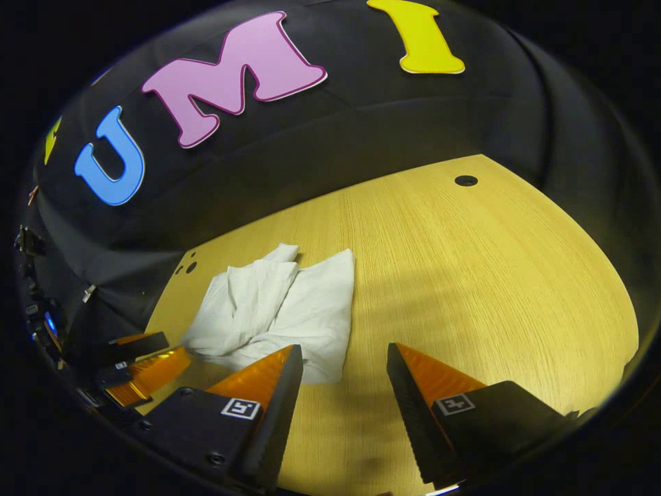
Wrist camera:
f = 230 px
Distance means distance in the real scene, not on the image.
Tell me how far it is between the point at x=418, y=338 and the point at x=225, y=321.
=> 11.1 inches
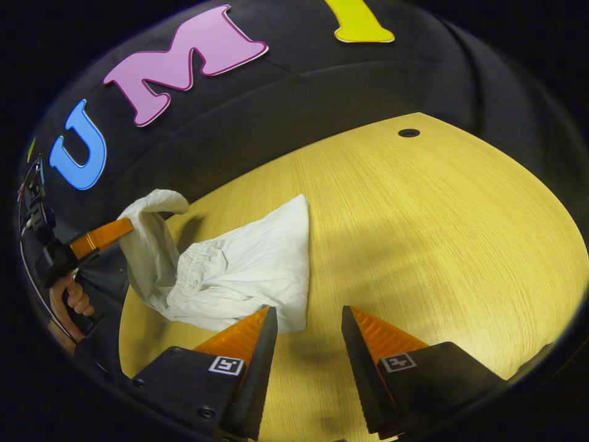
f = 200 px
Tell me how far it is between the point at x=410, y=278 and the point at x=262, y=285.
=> 6.4 inches
